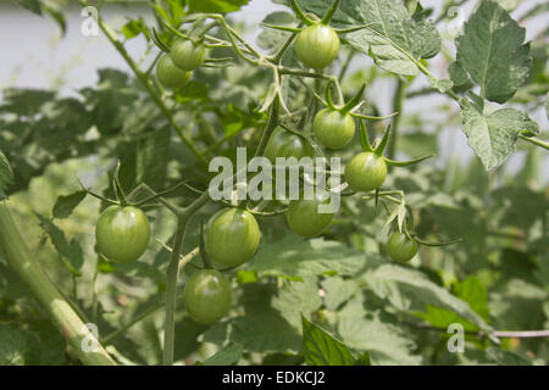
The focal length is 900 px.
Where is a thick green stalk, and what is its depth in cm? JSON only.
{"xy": [181, 240], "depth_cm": 38.6}
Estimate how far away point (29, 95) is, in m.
0.67
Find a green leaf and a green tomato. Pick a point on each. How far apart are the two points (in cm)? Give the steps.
Green leaf: at (417, 291), depth ≈ 54.3 cm
Green tomato: at (231, 237), depth ≈ 36.1 cm
Offset in the image plane ≈ 11.1 cm
Depth offset = 54.3 - 36.1 = 18.2 cm
Total distance = √(offset in the image plane² + depth offset²) = √(11.1² + 18.2²) = 21.3 cm
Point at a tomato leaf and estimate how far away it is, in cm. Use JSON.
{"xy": [494, 132], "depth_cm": 37.6}
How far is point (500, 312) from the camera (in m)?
0.70
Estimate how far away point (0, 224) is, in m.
0.46
